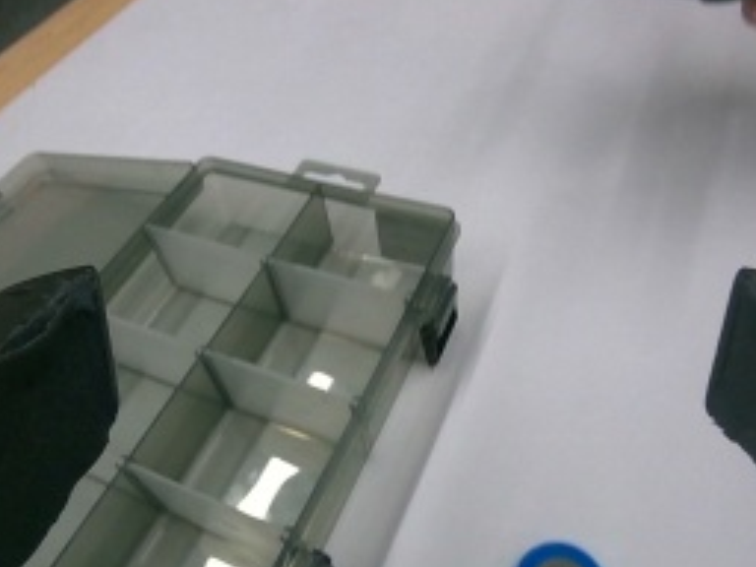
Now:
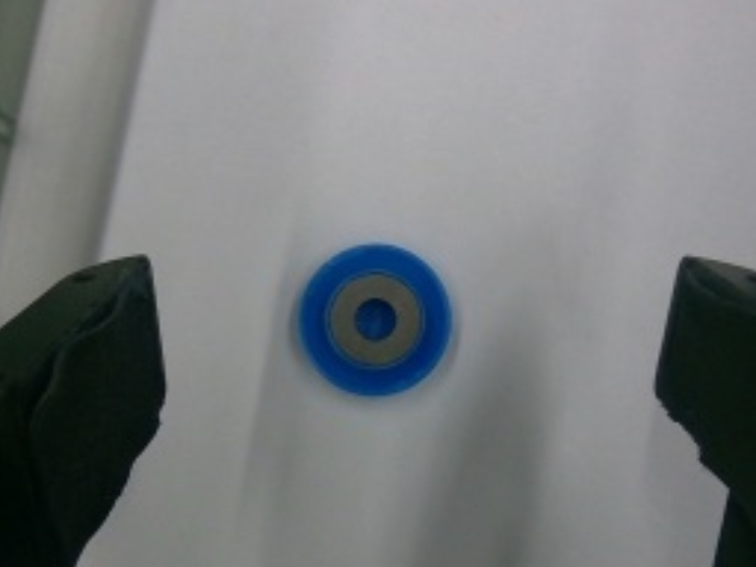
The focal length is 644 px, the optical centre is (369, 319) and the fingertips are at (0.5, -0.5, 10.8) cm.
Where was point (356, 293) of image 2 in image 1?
[552, 566]
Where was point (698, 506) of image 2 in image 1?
out of view
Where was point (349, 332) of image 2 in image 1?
out of view
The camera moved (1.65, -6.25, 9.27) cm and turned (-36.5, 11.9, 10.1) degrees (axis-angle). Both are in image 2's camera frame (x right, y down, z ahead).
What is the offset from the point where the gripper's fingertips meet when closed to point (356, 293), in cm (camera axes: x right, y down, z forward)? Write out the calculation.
Match in image 1: (552, 566)
Lens distortion: small
With the camera's turn undone = (552, 566) rotated by (36.5, -11.9, -10.1) degrees = (410, 117)
Parallax in y = 117 - 293 = -176 px
Pixels from centre = 117 - 319 = -202 px
Depth = (focal length · move down - pixels from centre · move ahead) / parallax = (644 · (-6.25) - (-202) · 9.27) / (-176) = (-4025 - (-1872.54)) / (-176) = -2152.46 / (-176) = 12.2 cm
Right of the camera = (x - centre x) · depth / focal length = (356 - 369) · 12.2 / 644 = -0.2 cm
Down from the camera = (y - centre y) · depth / focal length = (293 - 319) · 12.2 / 644 = -0.5 cm
From the fingertips = (right, down, depth) - fingertips = (-0.2, -0.5, 12.2) - (0.5, -0.5, 10.8) = (-0.7, 0.0, 1.4) cm
Between the fingers? maybe
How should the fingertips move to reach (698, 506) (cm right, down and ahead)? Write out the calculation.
Match in image 1: out of view, so can't triangulate
Estimated depth ≈ 13.3 cm
Right of the camera = (x - centre x) · depth / focal length = (698 - 369) · 13.3 / 644 = 6.8 cm
Down from the camera = (y - centre y) · depth / focal length = (506 - 319) · 13.3 / 644 = 3.9 cm
From the fingertips = (right, down, depth) - fingertips = (6.8, 3.9, 13.3) - (0.5, -0.5, 10.8) = (6.3, 4.4, 2.5) cm
Between the fingers? no
